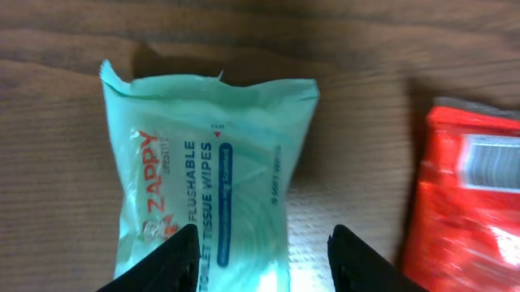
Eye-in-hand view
Q: Which side of the frame, left or right, would you cut away to lose the teal wipes pack while keeping the red packet located at x=463, y=244?
A: Left
Q: A tool is carried from the red packet located at x=463, y=244 straight over to the teal wipes pack. Does it head right or left in the picture?
A: Left
